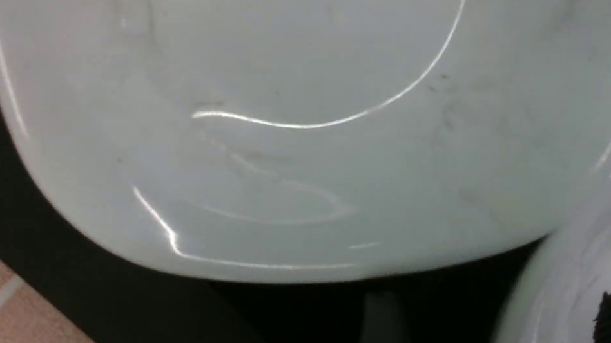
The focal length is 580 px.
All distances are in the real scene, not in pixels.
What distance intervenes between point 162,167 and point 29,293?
53 millimetres

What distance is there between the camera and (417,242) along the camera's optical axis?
119 mm

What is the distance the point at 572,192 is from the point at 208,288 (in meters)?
0.074

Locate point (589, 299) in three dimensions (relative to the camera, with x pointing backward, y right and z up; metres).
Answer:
(-0.151, 0.072, -0.033)

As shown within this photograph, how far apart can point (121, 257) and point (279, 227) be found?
0.105ft

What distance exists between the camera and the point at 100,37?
4.55 inches

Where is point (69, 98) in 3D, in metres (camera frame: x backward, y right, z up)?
(-0.109, -0.044, 0.014)

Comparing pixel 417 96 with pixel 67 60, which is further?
pixel 417 96

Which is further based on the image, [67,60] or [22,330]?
[22,330]

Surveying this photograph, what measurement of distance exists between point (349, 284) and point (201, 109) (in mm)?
56

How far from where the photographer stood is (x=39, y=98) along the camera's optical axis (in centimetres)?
10.5

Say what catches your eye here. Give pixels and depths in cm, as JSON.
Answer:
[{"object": "tray floor", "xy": [64, 259], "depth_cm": 11.2}, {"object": "dish", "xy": [553, 336], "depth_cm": 14.7}]

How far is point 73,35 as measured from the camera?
0.365 feet

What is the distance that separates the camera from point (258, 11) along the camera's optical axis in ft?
0.419

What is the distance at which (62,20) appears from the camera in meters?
0.110

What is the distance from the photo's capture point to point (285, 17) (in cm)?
12.9

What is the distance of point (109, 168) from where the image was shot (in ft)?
0.365
